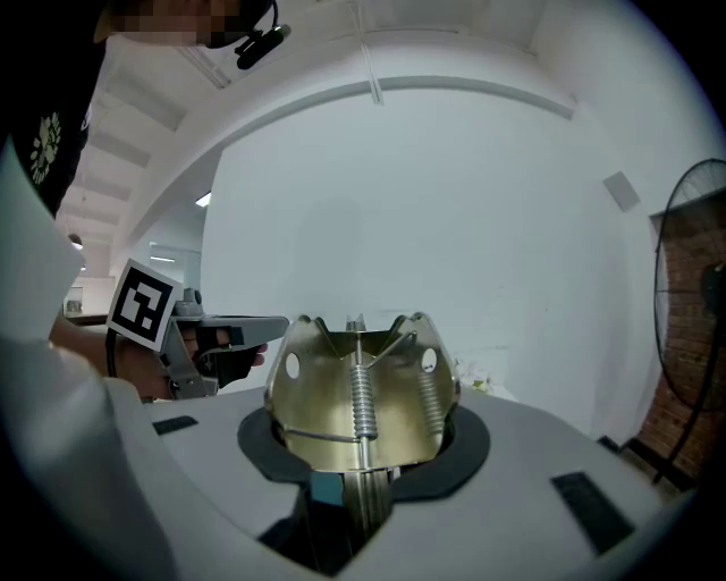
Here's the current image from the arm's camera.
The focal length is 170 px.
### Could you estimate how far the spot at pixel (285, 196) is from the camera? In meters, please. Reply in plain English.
I'd estimate 0.627 metres.

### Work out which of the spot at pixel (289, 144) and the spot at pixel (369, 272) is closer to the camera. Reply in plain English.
It looks like the spot at pixel (369, 272) is nearer.

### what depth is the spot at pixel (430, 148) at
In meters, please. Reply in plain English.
Looks like 0.516 metres.

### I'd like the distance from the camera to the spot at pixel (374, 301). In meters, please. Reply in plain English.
Close to 0.538 metres.

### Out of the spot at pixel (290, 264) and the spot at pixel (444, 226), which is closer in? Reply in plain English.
Pretty sure it's the spot at pixel (444, 226).

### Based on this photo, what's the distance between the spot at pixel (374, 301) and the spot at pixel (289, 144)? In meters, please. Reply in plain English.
roughly 0.842 metres

